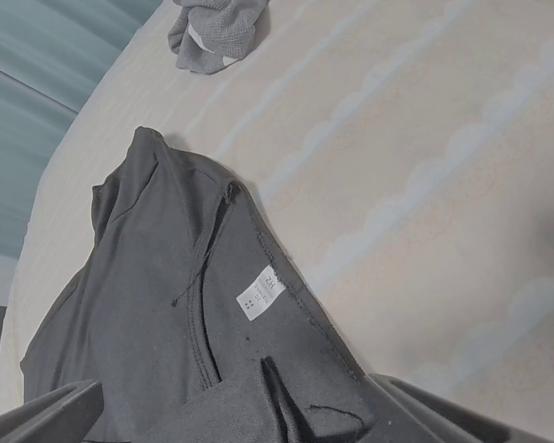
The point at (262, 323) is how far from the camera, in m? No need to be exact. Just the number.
0.16
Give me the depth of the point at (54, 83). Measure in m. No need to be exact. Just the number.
1.12
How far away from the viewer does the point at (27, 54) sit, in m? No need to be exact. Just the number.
0.96
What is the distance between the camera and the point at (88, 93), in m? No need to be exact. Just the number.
1.24
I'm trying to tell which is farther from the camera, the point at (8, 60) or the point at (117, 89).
point at (8, 60)
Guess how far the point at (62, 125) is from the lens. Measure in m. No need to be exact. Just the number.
1.29
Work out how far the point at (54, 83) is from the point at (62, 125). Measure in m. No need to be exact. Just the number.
0.26
